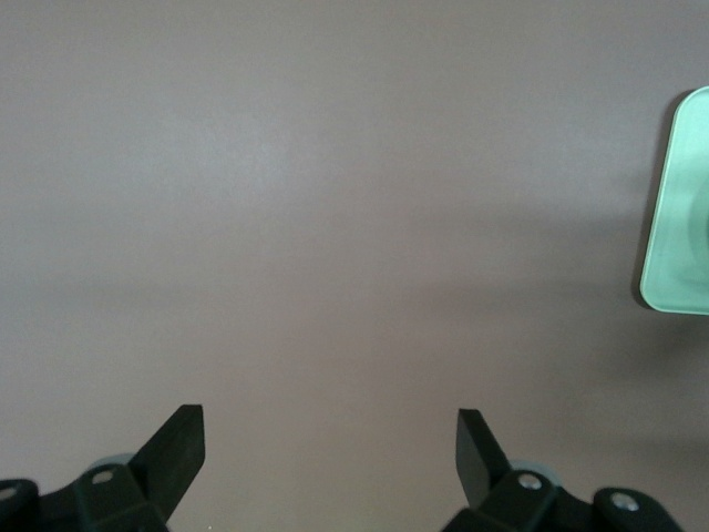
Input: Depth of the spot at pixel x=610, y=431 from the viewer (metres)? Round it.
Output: approximately 0.58 metres
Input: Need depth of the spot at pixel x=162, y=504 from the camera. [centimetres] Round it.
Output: approximately 12 centimetres
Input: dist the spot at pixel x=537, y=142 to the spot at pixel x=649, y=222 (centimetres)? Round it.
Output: approximately 17 centimetres
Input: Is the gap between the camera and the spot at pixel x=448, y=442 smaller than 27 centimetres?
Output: no
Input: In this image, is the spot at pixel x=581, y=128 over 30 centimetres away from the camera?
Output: yes
